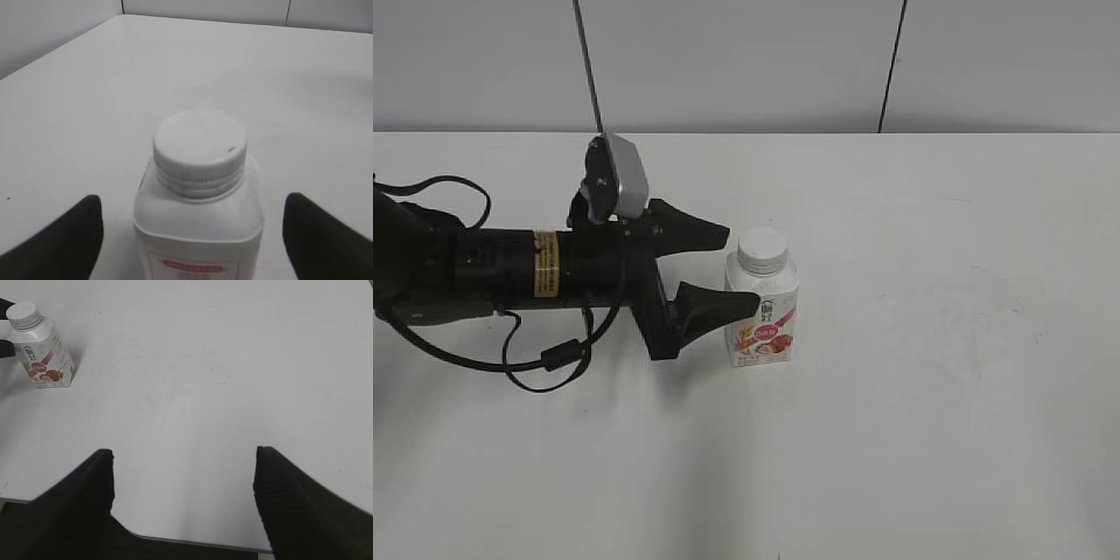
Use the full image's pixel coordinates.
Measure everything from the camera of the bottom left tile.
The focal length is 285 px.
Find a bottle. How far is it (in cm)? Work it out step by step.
Pixel: (42, 352)
Edges: (17, 303), (58, 386)
Span in pixels = sqrt((58 - 17)^2 + (386 - 303)^2) = 93 px
True span: about 12.4 cm
Depth = focal length * true span / span in pixels = 285 * 12.4 / 93 = 38.0 cm
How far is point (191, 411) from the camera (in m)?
0.403
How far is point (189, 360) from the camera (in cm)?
46.7
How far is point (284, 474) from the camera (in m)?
0.093
